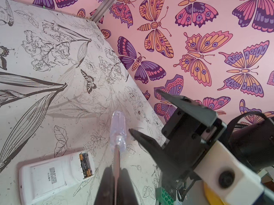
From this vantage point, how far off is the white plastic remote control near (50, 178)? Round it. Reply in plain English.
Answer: The white plastic remote control near (50, 178) sits about 24 centimetres away.
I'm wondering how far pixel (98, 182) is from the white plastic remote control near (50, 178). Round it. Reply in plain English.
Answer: I get 13 centimetres.
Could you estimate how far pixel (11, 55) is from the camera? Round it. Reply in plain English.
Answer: 29 centimetres, roughly.
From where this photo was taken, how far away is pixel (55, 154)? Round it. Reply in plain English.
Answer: About 28 centimetres.
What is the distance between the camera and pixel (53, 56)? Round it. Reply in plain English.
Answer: 39 centimetres.
